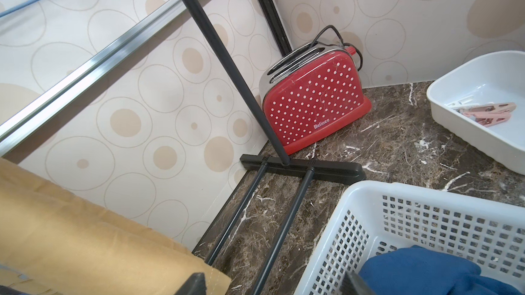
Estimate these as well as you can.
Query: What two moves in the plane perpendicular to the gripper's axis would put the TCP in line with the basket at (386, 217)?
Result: Right 18.2 cm, down 12.9 cm.
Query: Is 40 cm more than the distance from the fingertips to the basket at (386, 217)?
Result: Yes.
